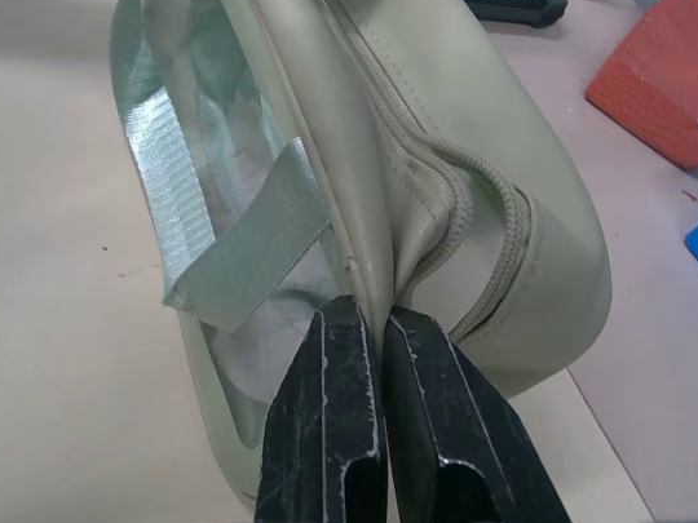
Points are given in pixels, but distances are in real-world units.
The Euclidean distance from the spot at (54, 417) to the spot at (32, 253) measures 8 cm.
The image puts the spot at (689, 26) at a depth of 52 cm.
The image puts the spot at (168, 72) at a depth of 19 cm.
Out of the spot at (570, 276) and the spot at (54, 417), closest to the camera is the spot at (570, 276).
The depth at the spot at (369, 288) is 9 cm.
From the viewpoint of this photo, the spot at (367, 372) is 7 cm away.
